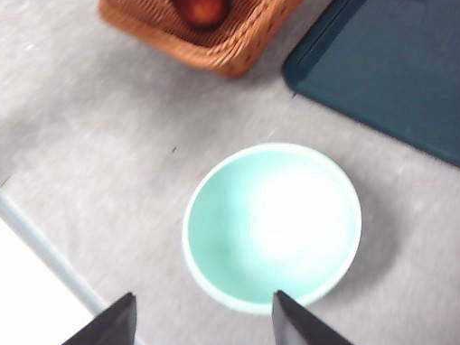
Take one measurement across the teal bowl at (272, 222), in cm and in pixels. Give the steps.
Actual size ≈ 12.1 cm
Edge pixels: (182, 248), (359, 206)
Size in pixels = √((359 − 182)² + (248 − 206)²) = 182 px
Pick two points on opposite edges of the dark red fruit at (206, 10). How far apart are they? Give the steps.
Actual size ≈ 5.1 cm
Edge pixels: (177, 10), (229, 10)
Size in pixels = 229 − 177 = 52 px
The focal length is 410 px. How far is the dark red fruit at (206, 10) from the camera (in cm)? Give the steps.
Depth = focal length × actual size ÷ size in pixels = 410 × 5.1 ÷ 52 = 40.2 cm
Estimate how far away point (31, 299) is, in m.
0.391
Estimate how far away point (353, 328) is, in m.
0.281
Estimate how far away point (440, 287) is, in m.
0.271
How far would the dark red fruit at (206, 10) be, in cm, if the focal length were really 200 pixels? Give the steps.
Depth = focal length × actual size ÷ size in pixels = 200 × 5.1 ÷ 52 = 19.6 cm
